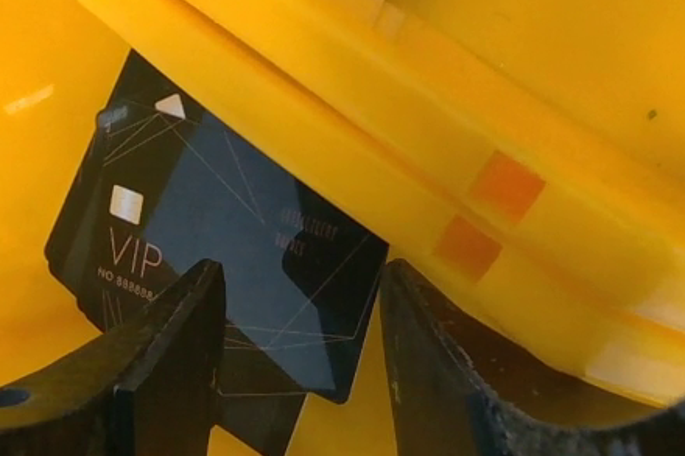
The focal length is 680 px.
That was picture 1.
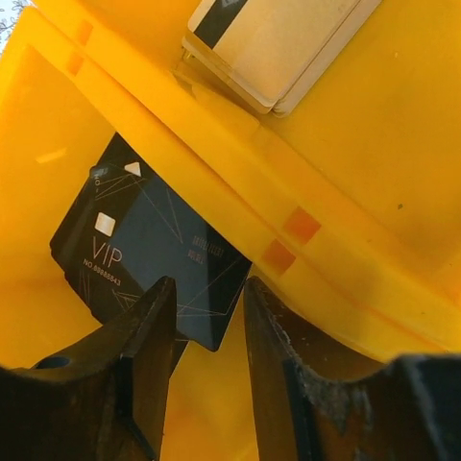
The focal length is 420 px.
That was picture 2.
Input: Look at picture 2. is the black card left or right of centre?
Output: Left
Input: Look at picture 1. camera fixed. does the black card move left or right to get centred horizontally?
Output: Right
